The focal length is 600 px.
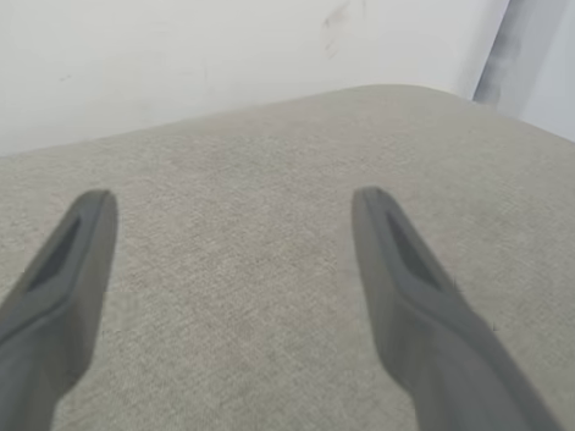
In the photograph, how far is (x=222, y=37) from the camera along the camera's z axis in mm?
607

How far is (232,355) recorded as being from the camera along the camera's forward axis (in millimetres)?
215

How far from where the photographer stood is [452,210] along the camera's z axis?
348mm

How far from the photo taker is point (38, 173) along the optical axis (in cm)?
30.9

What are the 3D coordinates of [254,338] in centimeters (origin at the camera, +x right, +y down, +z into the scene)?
(-1.2, 4.4, 22.4)

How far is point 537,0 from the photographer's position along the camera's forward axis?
102.7 centimetres

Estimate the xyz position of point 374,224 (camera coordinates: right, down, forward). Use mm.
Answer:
(14, 1, 97)

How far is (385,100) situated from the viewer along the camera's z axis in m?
0.538

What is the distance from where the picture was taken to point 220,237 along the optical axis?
27.8cm

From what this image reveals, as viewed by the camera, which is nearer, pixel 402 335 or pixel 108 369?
pixel 402 335

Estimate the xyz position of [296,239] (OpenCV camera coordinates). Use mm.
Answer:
(4, 10, 288)

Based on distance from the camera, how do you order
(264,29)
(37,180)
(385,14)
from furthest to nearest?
1. (385,14)
2. (264,29)
3. (37,180)

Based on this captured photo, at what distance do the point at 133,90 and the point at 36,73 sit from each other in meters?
0.102

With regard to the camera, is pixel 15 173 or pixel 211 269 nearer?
pixel 211 269

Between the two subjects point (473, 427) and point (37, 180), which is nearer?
point (473, 427)

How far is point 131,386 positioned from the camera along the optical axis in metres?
0.194

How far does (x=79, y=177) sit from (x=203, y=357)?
0.473ft

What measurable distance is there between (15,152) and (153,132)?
180mm

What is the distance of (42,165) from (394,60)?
0.663 meters

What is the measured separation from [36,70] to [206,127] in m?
0.178

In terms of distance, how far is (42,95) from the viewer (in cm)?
49.0

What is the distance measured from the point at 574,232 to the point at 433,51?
65.4cm

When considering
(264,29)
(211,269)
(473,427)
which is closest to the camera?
(473,427)
